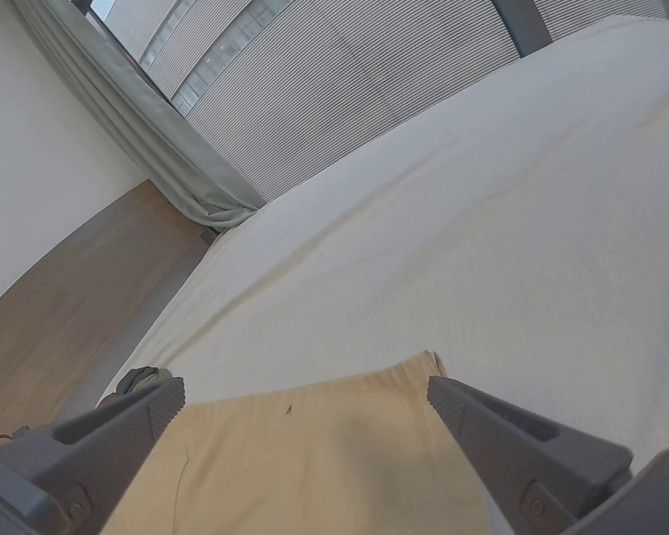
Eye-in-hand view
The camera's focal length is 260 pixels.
From where the picture was taken, point x=226, y=61 is about 834 mm away.
The depth at point x=508, y=370 is 156 mm.
Of the two, point x=410, y=137 and point x=321, y=189, the farther is point x=321, y=189.
The distance between the lens and point x=313, y=395 is 228 mm.
From the lens, point x=228, y=77 is about 875 mm away.
